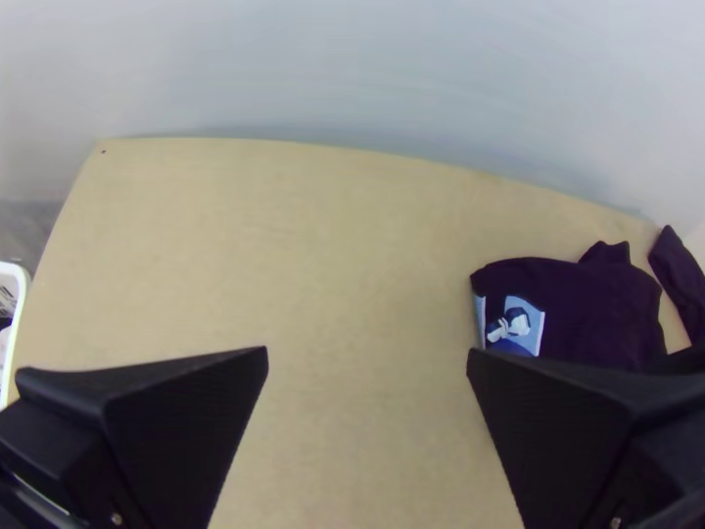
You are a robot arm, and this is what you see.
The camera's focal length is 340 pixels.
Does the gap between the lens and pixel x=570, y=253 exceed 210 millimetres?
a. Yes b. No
a. Yes
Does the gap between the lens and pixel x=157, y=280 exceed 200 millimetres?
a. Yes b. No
a. Yes
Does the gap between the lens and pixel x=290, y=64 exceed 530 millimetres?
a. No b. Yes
a. No
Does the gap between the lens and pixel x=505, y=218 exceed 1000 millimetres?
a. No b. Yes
a. No
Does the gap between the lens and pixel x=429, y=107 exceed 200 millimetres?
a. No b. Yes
b. Yes
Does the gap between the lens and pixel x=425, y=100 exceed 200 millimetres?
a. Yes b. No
a. Yes
